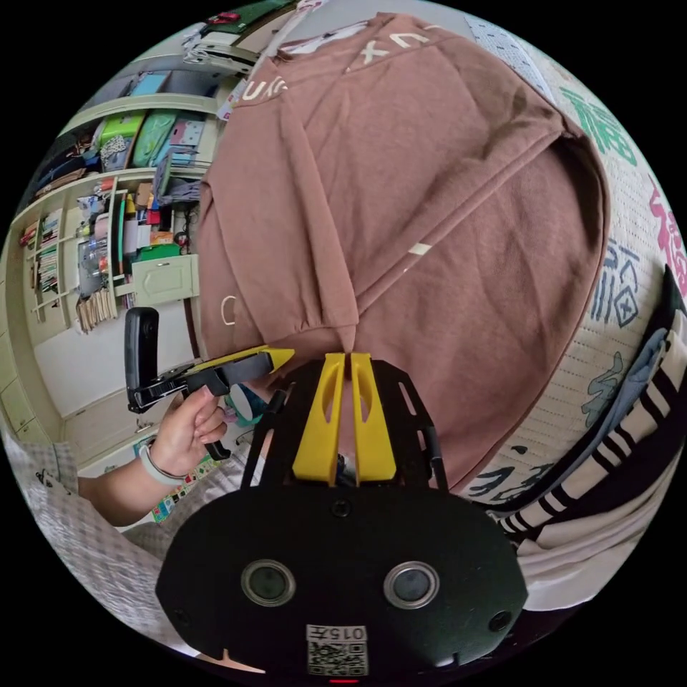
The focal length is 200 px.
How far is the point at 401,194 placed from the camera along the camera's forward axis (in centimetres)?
11.9

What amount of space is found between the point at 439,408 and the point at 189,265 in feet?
6.50

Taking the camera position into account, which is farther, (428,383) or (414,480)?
(428,383)

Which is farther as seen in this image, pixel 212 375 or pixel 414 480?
pixel 212 375

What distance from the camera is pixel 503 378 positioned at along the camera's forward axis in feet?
0.42

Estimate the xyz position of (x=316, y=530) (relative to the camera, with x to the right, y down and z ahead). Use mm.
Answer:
(-8, 48, 41)

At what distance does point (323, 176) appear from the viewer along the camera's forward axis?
0.469 ft

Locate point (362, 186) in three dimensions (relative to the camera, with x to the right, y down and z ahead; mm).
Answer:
(12, -134, 131)

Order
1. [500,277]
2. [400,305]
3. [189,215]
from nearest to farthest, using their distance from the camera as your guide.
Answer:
1. [500,277]
2. [400,305]
3. [189,215]

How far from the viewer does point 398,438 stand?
7.2cm

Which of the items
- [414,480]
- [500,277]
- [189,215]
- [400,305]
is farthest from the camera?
[189,215]

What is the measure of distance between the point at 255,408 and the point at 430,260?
968 millimetres

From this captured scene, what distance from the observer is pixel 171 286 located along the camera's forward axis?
4.028ft

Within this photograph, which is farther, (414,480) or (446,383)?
(446,383)

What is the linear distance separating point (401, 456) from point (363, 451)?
0.01 metres

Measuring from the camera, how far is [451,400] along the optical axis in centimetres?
15.6

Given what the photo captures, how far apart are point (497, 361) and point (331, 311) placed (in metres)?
0.14

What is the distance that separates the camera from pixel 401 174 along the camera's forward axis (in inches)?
4.43

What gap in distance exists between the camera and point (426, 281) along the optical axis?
0.14 m

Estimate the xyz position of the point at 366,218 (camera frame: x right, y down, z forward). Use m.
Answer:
(0.015, -0.106, 0.140)

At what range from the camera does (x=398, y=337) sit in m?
0.16

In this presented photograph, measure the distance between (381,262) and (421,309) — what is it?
47mm

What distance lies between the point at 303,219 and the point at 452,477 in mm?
293
